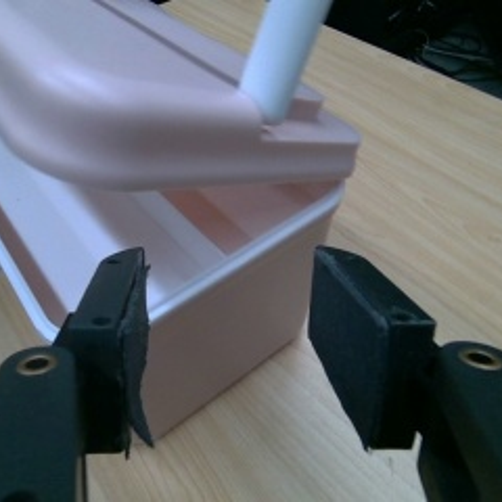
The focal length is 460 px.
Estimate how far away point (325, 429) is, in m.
0.27
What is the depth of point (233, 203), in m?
0.24
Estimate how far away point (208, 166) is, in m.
0.15
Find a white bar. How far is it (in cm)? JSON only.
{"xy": [291, 21], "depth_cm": 14.2}
